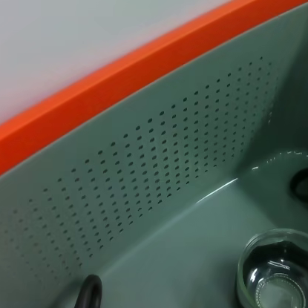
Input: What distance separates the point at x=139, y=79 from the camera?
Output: Roughly 10.6in.
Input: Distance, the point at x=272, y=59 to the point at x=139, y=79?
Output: Roughly 4.9in.
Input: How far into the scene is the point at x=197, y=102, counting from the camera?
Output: Roughly 12.6in.
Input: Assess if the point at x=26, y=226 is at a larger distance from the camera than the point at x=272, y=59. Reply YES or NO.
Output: NO.
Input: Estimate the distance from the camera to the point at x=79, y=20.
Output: Roughly 9.1in.
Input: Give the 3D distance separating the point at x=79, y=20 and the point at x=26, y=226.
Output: Roughly 5.3in.
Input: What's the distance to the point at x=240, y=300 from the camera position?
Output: Roughly 13.1in.
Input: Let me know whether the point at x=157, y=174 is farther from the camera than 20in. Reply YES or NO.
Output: NO.
